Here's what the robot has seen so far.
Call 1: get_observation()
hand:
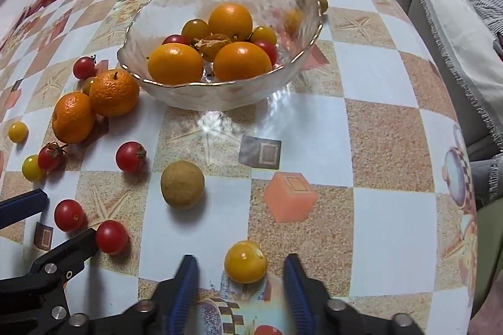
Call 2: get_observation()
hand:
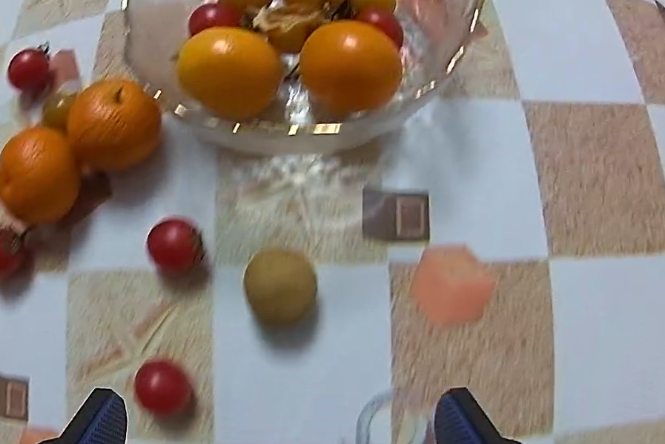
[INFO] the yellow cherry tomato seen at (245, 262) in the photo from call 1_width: 2.1 cm
